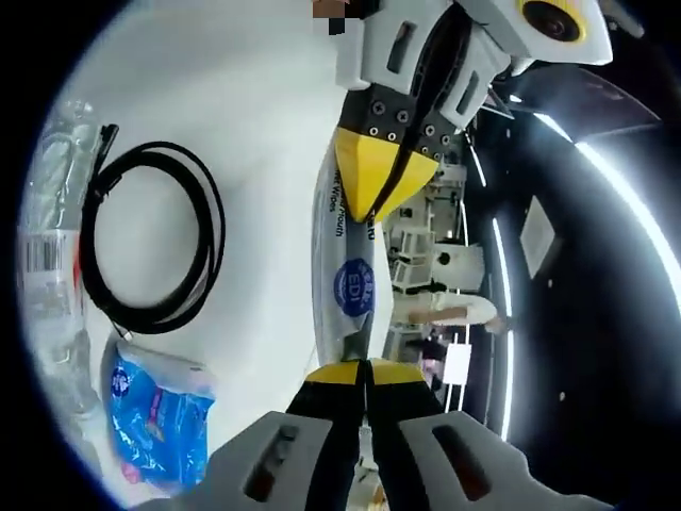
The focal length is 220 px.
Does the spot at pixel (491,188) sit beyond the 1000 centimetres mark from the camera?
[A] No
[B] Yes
[A] No
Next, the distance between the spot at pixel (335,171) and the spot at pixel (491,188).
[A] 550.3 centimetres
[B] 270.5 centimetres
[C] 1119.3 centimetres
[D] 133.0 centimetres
[A] 550.3 centimetres
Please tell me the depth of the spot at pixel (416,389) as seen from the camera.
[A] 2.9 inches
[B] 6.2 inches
[A] 2.9 inches
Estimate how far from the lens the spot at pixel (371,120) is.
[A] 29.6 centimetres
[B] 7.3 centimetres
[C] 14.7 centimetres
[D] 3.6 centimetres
[B] 7.3 centimetres
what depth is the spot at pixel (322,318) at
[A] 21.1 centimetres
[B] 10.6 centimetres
[B] 10.6 centimetres
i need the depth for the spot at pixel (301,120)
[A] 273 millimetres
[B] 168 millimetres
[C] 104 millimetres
[A] 273 millimetres
